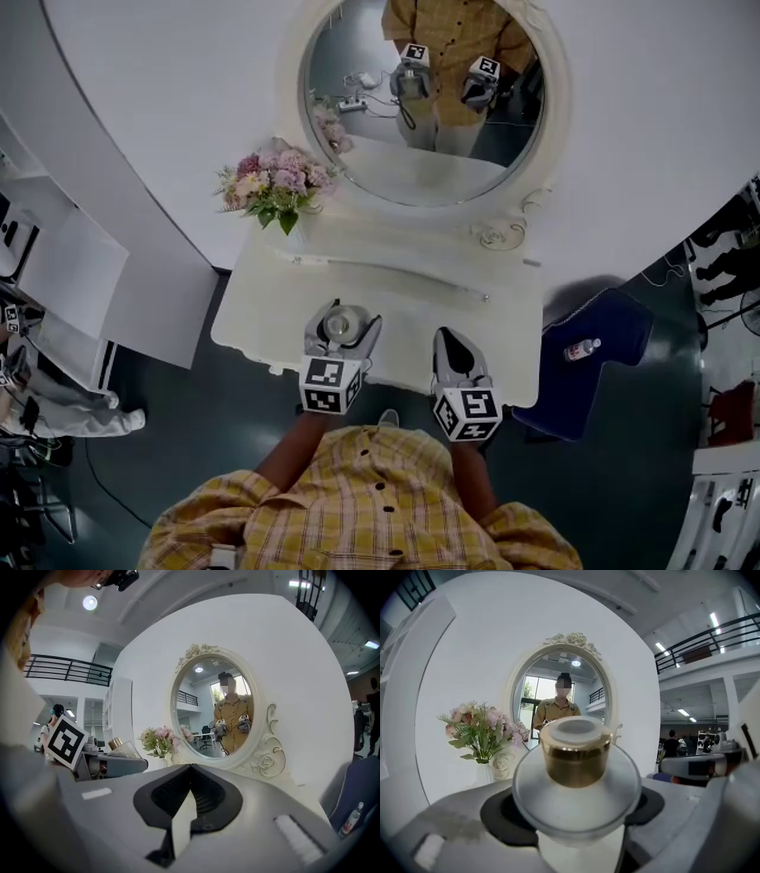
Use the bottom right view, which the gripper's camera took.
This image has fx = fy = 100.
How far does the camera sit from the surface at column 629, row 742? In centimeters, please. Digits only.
52.2
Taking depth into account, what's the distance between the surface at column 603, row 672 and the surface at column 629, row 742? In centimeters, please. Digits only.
42.3
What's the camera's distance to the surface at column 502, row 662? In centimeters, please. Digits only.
34.0
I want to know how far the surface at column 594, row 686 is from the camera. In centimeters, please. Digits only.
48.4
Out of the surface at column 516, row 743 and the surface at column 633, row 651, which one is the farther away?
surface at column 633, row 651
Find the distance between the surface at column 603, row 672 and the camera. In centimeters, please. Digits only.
45.9
